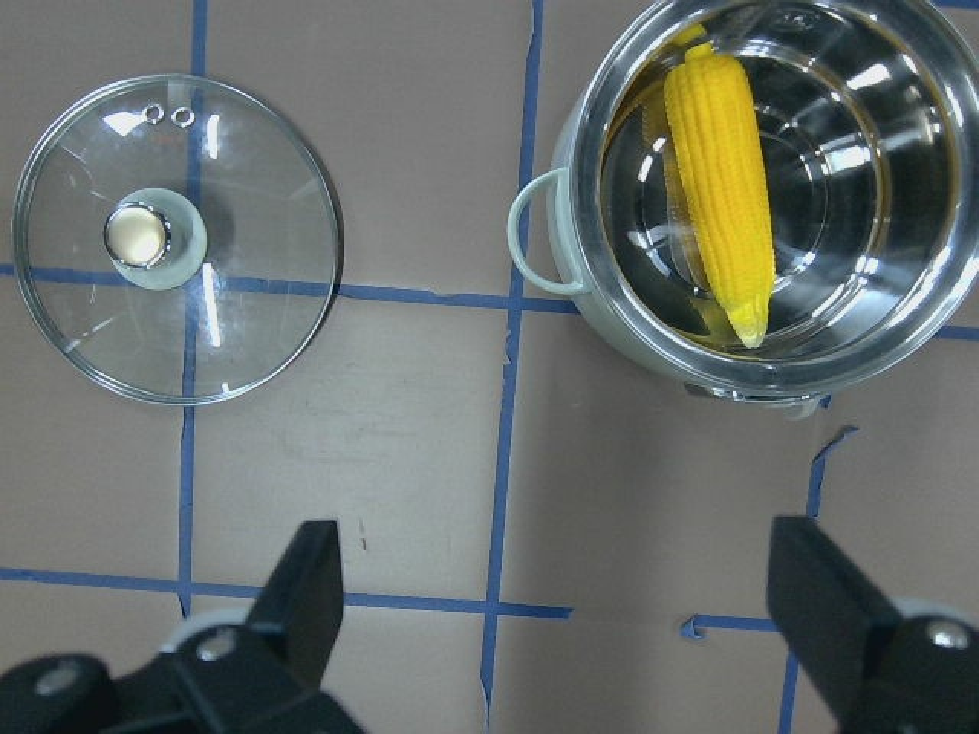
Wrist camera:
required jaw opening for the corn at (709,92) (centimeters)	4.6
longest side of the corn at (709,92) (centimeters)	18.3
